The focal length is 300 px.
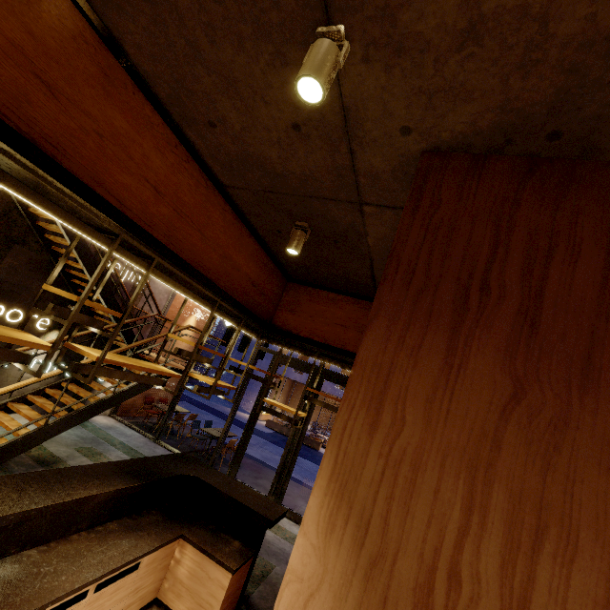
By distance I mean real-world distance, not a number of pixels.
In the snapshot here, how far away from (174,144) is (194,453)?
920 cm

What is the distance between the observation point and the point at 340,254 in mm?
3744

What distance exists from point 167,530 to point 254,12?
5.00 metres

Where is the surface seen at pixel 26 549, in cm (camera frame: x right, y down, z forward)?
(-248, 217, 271)

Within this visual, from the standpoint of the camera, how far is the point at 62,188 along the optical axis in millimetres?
2000

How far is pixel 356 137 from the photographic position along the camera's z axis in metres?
2.04

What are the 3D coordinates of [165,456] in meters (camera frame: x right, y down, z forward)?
(-2.25, 2.43, 4.91)

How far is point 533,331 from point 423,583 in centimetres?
117

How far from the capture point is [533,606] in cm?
111

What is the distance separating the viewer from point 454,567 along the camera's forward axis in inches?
47.5

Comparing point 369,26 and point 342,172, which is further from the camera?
point 342,172

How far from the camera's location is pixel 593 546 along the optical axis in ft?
3.68

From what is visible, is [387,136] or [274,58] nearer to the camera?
[274,58]

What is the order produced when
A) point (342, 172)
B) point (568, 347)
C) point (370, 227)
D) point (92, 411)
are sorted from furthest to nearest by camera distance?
point (92, 411) → point (370, 227) → point (342, 172) → point (568, 347)

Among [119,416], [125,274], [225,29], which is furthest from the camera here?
[119,416]

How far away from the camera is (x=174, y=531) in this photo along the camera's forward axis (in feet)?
12.4

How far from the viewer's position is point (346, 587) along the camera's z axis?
128 centimetres

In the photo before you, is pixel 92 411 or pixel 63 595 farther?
pixel 92 411

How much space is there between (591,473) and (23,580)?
390cm

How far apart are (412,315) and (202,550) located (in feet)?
13.1

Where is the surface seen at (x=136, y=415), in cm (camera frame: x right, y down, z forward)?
(-590, 386, 1070)

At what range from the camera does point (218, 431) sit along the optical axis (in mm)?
9758

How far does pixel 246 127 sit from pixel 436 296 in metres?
1.87
